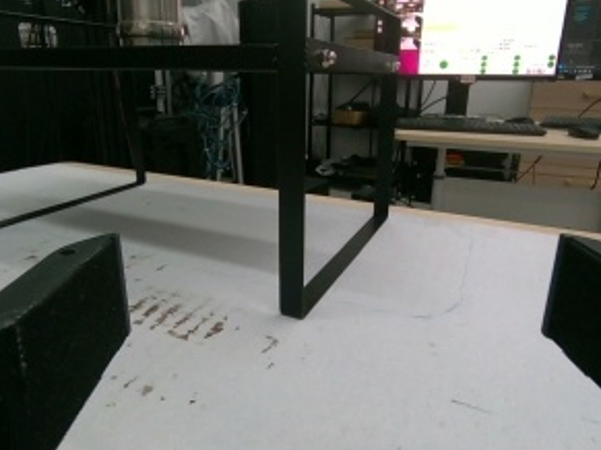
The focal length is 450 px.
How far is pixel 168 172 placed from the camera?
209.9 centimetres

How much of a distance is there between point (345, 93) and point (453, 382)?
332.9cm

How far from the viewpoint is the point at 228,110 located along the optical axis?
236.7 centimetres

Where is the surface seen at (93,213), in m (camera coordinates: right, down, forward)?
(-0.203, -0.011, 0.436)

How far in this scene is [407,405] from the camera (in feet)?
0.632

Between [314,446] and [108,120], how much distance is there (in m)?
1.922

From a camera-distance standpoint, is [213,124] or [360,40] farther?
[360,40]

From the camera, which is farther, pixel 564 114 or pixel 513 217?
pixel 564 114

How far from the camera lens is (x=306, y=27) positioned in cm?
20.7

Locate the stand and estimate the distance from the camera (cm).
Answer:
(290,164), 22.9 cm

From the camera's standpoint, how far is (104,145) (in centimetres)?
184.4

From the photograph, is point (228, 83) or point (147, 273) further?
point (228, 83)

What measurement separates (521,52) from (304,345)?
1.537 m

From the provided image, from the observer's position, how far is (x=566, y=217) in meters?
1.520

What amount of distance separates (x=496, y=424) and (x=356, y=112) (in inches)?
119.47

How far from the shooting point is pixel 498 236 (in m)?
0.393

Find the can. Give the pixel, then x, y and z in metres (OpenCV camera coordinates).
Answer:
[149,9], at (-0.093, -0.133, 0.273)

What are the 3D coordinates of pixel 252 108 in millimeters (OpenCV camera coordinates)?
(-251, -614, 2356)

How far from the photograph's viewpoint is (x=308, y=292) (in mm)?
283
